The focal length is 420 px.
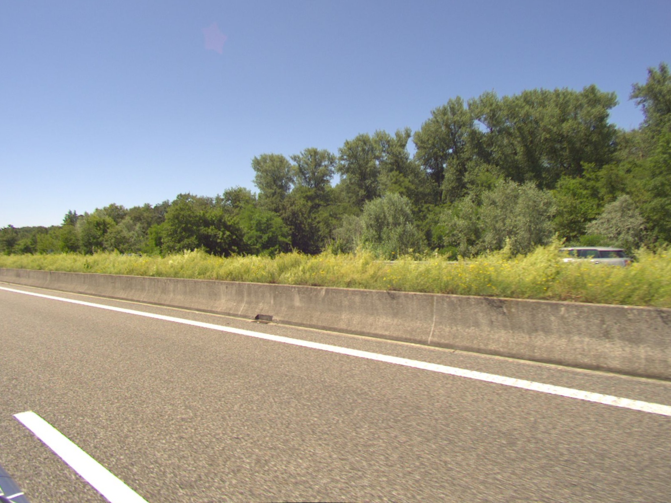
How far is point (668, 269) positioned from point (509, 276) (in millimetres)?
1931

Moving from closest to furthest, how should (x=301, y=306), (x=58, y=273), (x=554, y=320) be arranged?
(x=554, y=320)
(x=301, y=306)
(x=58, y=273)

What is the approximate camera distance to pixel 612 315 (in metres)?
5.61

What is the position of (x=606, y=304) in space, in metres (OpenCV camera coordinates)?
(3.50, 0.67, 5.62)

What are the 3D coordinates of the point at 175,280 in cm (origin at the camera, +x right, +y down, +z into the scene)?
(-473, 83, 1215)

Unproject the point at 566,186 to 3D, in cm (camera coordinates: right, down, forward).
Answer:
(3113, -859, 5822)

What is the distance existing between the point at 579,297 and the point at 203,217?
59747 mm

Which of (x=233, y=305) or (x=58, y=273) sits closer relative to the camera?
(x=233, y=305)

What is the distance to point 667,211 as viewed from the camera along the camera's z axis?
130 feet

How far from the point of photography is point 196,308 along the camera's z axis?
11040 mm

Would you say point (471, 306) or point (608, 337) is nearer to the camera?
point (608, 337)

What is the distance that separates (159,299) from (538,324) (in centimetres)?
1049

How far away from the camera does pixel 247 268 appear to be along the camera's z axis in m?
10.7

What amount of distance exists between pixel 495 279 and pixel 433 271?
120 cm

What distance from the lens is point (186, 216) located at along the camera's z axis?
5719 cm

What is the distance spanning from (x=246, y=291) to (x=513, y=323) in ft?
20.1

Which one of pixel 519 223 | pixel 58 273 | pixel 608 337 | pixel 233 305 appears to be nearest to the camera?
pixel 608 337

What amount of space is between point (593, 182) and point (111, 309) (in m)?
73.9

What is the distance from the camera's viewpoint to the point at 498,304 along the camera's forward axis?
6.47 m

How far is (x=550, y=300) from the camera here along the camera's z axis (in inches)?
237

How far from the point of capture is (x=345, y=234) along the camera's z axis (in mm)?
75092

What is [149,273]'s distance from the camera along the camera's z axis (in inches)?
534

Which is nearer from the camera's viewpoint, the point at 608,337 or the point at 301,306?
the point at 608,337
